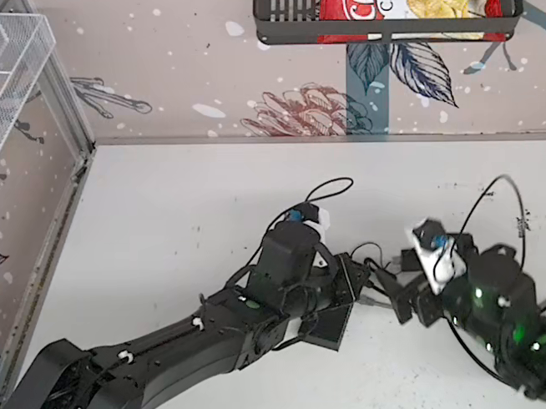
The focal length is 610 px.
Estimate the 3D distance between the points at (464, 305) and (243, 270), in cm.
26.8
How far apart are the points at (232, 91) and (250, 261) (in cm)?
58.7
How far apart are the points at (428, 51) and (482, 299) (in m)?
0.63
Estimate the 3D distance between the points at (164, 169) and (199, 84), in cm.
19.0
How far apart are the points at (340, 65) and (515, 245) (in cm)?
47.2
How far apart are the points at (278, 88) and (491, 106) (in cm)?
43.6
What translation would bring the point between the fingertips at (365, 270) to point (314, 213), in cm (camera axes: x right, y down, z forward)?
-7.2, -8.7, -5.4
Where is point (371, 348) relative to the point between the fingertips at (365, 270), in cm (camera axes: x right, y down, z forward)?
1.2, 12.8, 5.4
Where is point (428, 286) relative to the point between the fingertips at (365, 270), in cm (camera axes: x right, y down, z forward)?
7.4, 0.2, -13.3
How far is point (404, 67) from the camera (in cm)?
118.0
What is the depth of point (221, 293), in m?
0.68
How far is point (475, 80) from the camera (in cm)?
120.9
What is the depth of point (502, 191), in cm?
116.1
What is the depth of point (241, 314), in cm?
64.9
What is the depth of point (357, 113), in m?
1.26
